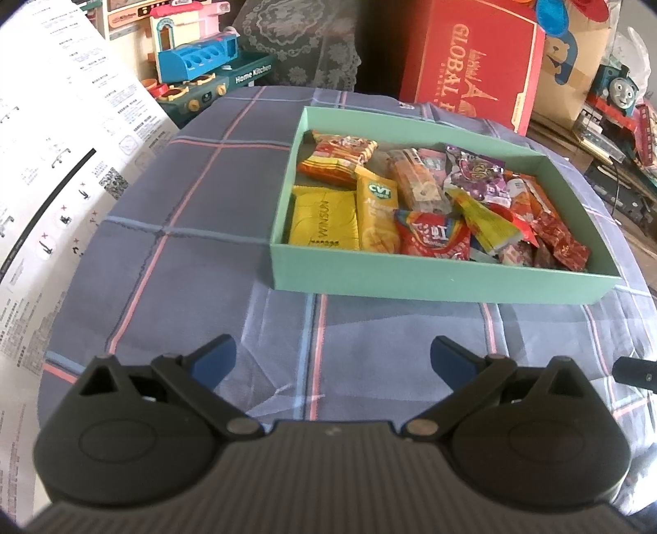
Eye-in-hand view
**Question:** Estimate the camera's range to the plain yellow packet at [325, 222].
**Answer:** 0.27 m

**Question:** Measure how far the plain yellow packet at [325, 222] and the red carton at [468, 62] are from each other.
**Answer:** 0.62 m

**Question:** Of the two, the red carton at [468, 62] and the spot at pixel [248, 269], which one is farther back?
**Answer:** The red carton at [468, 62]

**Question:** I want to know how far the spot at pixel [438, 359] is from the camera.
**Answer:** 0.13 m

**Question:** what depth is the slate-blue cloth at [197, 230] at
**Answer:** 0.29 m

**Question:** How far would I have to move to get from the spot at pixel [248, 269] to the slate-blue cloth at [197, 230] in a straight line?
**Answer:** 0.08 m

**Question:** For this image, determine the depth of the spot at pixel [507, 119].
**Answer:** 0.61 m

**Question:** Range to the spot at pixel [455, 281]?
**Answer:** 0.24 m

